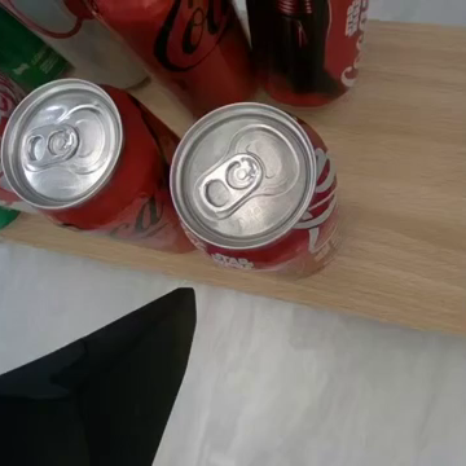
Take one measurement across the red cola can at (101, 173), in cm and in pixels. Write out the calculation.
Real span ≈ 5.9 cm
Endpoints: (88, 231), (122, 91)
Span in pixels = √((122 − 88)² + (231 − 91)²) = 144 px
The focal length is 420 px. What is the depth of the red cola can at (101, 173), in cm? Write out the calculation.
Depth = focal length × real span / span in pixels = 420 × 5.9 / 144 = 17.2 cm
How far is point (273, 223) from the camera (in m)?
0.145
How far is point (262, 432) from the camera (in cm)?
29.6
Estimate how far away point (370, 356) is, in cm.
29.1
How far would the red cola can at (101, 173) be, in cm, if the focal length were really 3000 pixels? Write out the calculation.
Depth = focal length × real span / span in pixels = 3000 × 5.9 / 144 = 122.9 cm
